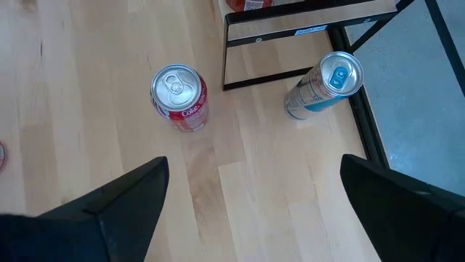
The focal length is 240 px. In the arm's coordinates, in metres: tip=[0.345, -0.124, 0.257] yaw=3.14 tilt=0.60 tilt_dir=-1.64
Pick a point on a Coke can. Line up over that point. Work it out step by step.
Coke can: pixel (179, 97)
Where the gripper would land: (231, 184)
Gap right in the image ≈ -0.063 m
Gap up in the image ≈ 0.089 m
Image right, in the arm's axes = (cos(yaw), sin(yaw)) = (cos(3.14), sin(3.14)) = (-1.000, 0.002)
Image up, in the arm's axes = (-sin(yaw), cos(yaw)) = (-0.002, -1.000)
Move = gap right × image right + gap up × image up = -0.063 × (-1.000, 0.002) + 0.089 × (-0.002, -1.000) = (0.063, -0.089) m
Target = tip + move = (0.345, -0.124) + (0.063, -0.089) = (0.408, -0.213) m
Length of the move = √(0.063² + (-0.089)²) = 0.109 m
Lined up already (within 0.02 m)? 0.109 ≥ 0.02, so no
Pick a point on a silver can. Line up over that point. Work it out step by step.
Silver can: pixel (324, 86)
Where the gripper would land: (231, 184)
Gap right in the image ≈ 0.096 m
Gap up in the image ≈ 0.103 m
Image right, in the arm's axes = (cos(yaw), sin(yaw)) = (cos(3.14), sin(3.14)) = (-1.000, 0.002)
Image up, in the arm's axes = (-sin(yaw), cos(yaw)) = (-0.002, -1.000)
Move = gap right × image right + gap up × image up = 0.096 × (-1.000, 0.002) + 0.103 × (-0.002, -1.000) = (-0.096, -0.103) m
Target = tip + move = (0.345, -0.124) + (-0.096, -0.103) = (0.249, -0.227) m
Length of the move = √((-0.096)² + (-0.103)²) = 0.141 m
Lined up already (within 0.02 m)? 0.141 ≥ 0.02, so no
